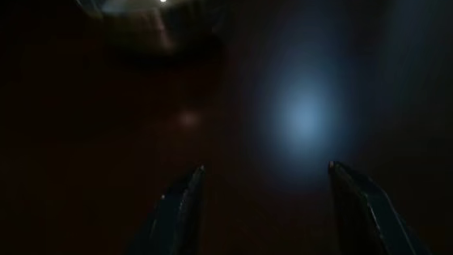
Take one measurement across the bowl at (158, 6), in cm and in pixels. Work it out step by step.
Actual size ≈ 12.4 cm
Endpoints: (87, 13), (225, 1)
Size in the image = √((225 - 87)² + (13 - 1)²) = 139 px
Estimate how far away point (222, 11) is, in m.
0.313
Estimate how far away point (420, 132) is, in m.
0.214
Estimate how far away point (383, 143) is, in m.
0.209
